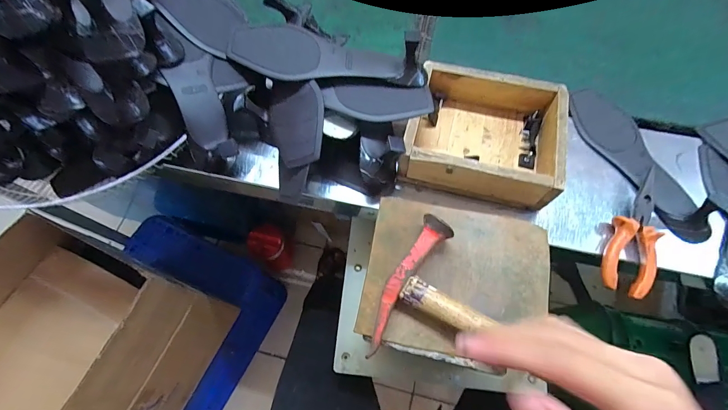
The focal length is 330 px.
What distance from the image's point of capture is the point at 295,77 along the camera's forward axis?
0.39 m

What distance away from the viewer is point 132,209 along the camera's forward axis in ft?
4.07

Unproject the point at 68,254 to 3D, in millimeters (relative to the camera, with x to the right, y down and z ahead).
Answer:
(-558, 93, 628)

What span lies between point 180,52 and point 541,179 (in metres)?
0.43

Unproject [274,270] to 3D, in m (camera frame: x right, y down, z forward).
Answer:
(-0.289, 0.211, 1.081)

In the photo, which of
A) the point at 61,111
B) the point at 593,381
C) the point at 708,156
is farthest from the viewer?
the point at 708,156

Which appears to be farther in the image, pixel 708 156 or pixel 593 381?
pixel 708 156

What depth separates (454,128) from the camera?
446 mm

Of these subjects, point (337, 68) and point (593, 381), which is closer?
point (593, 381)

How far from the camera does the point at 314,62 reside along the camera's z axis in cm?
40.1

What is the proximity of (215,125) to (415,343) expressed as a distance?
329 mm

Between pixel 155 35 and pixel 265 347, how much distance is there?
0.99 meters

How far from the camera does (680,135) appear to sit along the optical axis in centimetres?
45.9

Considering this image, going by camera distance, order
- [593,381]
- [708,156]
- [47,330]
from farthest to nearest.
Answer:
[47,330] → [708,156] → [593,381]

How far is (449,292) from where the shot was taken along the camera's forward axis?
339 millimetres

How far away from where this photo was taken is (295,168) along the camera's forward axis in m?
0.39

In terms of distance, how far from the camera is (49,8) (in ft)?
0.98

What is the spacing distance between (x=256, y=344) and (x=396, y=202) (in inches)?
34.94

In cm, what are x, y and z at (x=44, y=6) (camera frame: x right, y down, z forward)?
(-28.2, -17.5, 29.4)

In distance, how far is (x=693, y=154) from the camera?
438 mm

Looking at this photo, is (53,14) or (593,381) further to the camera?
(53,14)

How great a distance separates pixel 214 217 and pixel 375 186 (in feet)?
2.43

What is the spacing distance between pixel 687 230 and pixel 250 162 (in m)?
0.54
